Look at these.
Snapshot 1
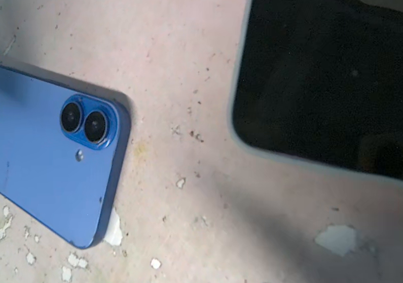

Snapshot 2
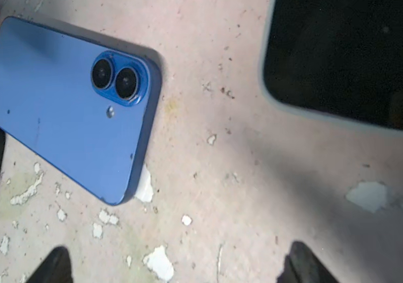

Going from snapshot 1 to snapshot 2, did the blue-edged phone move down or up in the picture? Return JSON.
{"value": "up"}
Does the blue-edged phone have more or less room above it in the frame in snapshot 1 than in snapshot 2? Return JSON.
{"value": "more"}
